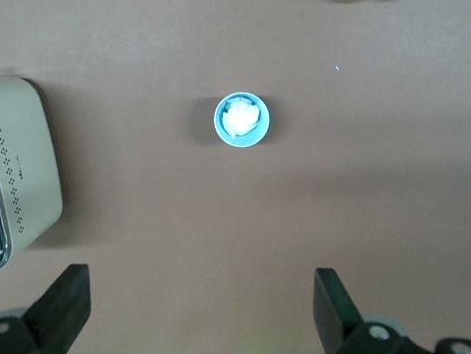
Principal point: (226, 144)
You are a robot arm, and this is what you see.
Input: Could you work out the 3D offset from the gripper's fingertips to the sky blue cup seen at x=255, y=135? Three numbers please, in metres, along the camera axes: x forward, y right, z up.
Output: (0.402, 0.053, 0.075)
